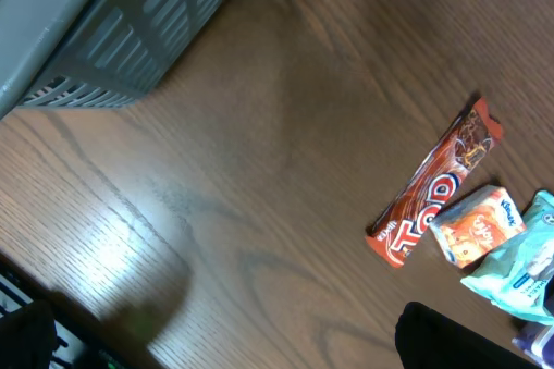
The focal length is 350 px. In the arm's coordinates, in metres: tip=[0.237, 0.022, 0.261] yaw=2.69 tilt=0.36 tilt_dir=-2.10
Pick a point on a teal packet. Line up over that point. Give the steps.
Teal packet: at (522, 262)
Spot straight below the gripper: (216, 203)
Offset right in the picture ≈ 0.291 m
Offset up in the picture ≈ -0.051 m
Picture right, in the arm's axes = (cos(yaw), sin(yaw)) = (cos(2.69), sin(2.69)) = (-0.900, 0.436)
Picture up, in the arm's axes = (-sin(yaw), cos(yaw)) = (-0.436, -0.900)
Move = offset right · picture right + offset up · picture up = 0.291 · (-0.900, 0.436) + (-0.051) · (-0.436, -0.900) = (-0.240, 0.173) m
Goal = tip + move = (0.237, 0.022) + (-0.240, 0.173) = (-0.003, 0.195) m
Distance to move = √((-0.240)² + 0.173²) = 0.296 m
Already lined up (within 0.02 m)? 0.296 ≥ 0.02, so no
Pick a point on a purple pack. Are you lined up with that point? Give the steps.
Purple pack: at (542, 341)
Spot straight below the gripper: (216, 203)
Offset right in the picture ≈ 0.316 m
Offset up in the picture ≈ -0.128 m
Picture right, in the arm's axes = (cos(yaw), sin(yaw)) = (cos(2.69), sin(2.69)) = (-0.900, 0.436)
Picture up, in the arm's axes = (-sin(yaw), cos(yaw)) = (-0.436, -0.900)
Move = offset right · picture right + offset up · picture up = 0.316 · (-0.900, 0.436) + (-0.128) · (-0.436, -0.900) = (-0.229, 0.253) m
Goal = tip + move = (0.237, 0.022) + (-0.229, 0.253) = (0.008, 0.275) m
Distance to move = √((-0.229)² + 0.253²) = 0.341 m
Lined up (within 0.02 m)? 0.341 ≥ 0.02, so no
